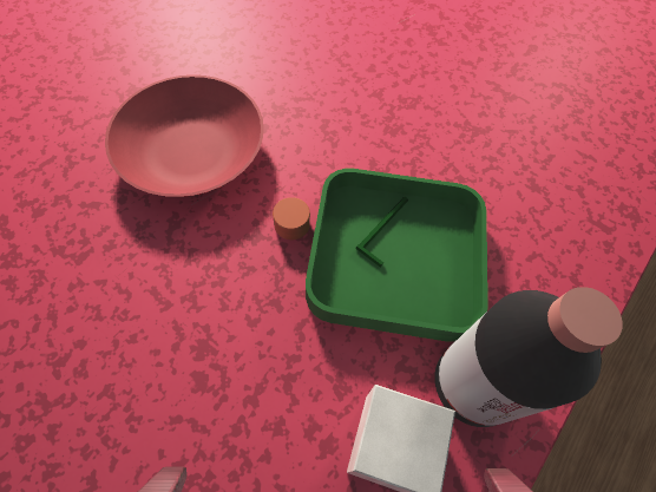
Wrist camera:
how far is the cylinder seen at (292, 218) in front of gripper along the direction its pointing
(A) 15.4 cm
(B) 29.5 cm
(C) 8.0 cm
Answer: (B)
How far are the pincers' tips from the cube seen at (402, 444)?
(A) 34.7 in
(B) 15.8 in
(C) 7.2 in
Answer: (C)
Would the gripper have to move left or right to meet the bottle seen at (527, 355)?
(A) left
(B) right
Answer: (B)
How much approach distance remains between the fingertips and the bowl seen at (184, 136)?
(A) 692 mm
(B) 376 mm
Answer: (B)
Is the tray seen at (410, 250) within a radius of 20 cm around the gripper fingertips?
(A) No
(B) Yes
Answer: (A)
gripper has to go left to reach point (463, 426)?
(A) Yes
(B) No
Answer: (B)
